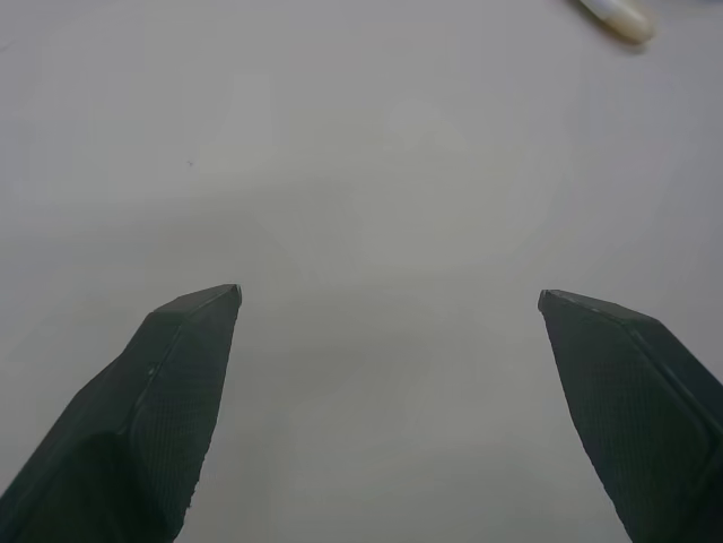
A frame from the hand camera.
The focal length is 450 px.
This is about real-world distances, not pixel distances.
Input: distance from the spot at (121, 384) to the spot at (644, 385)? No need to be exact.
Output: 8 cm
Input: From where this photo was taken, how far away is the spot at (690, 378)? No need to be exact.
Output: 6 cm
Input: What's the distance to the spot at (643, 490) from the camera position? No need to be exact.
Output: 7 cm
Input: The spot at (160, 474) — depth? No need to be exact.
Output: 6 cm
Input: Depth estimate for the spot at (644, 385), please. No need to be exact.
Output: 7 cm
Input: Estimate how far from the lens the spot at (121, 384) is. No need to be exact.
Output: 6 cm
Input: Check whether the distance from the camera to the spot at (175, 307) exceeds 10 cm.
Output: nope
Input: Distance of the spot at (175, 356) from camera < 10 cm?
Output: yep
